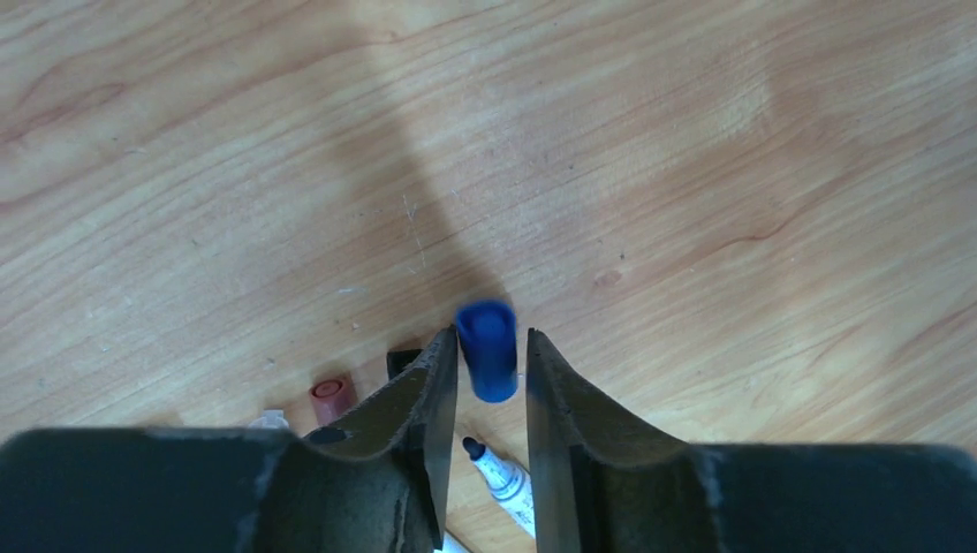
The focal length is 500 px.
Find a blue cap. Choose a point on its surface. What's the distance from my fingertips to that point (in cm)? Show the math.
Where the fingertips would meet: pixel (492, 339), depth: about 14.9 cm
Blue cap: pixel (486, 317), depth: about 13.9 cm
Ahead = object depth - fingertip depth = 13.9 - 14.9 = -1.0 cm
Right of the fingertips: about -0.2 cm
Down from the fingertips: about -0.7 cm
Total distance = sqrt(ahead^2 + right^2 + down^2) = sqrt((-1.0)^2 + (-0.2)^2 + (-0.7)^2) = 1.2 cm
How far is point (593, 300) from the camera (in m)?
0.17
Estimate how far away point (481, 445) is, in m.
0.17
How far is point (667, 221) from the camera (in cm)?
16.0
